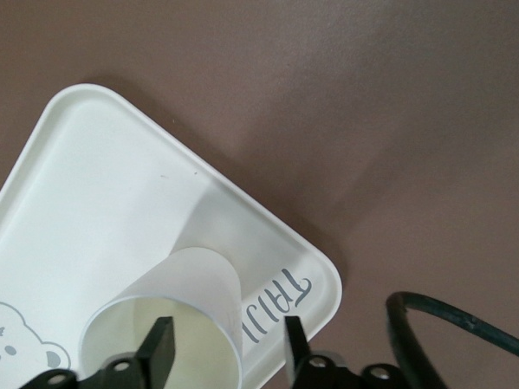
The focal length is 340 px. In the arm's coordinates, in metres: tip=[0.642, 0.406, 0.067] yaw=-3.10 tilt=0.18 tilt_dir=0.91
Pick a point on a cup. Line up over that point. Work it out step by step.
Cup: pixel (192, 288)
Spot straight below the gripper: (233, 311)
Error right in the picture ≈ -0.016 m
Error up in the picture ≈ 0.023 m
Picture right, in the arm's axes = (cos(yaw), sin(yaw)) = (cos(-3.10), sin(-3.10)) = (-0.999, -0.042)
Picture up, in the arm's axes = (-sin(yaw), cos(yaw)) = (0.042, -0.999)
Move = error right · picture right + error up · picture up = -0.016 · (-0.999, -0.042) + 0.023 · (0.042, -0.999) = (0.017, -0.022) m
Goal = tip + move = (0.642, 0.406) + (0.017, -0.022) = (0.659, 0.384) m
Distance to move = √(0.017² + (-0.022)²) = 0.028 m
Lined up before the move (within 0.02 m)? 0.028 ≥ 0.02, so no
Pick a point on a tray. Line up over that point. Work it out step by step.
Tray: pixel (104, 194)
Spot straight below the gripper: (233, 311)
Error right in the picture ≈ -0.092 m
Error up in the picture ≈ 0.054 m
Picture right, in the arm's axes = (cos(yaw), sin(yaw)) = (cos(-3.10), sin(-3.10)) = (-0.999, -0.042)
Picture up, in the arm's axes = (-sin(yaw), cos(yaw)) = (0.042, -0.999)
Move = error right · picture right + error up · picture up = -0.092 · (-0.999, -0.042) + 0.054 · (0.042, -0.999) = (0.094, -0.050) m
Goal = tip + move = (0.642, 0.406) + (0.094, -0.050) = (0.736, 0.356) m
Distance to move = √(0.094² + (-0.050)²) = 0.106 m
Lined up before the move (within 0.02 m)? 0.106 ≥ 0.02, so no
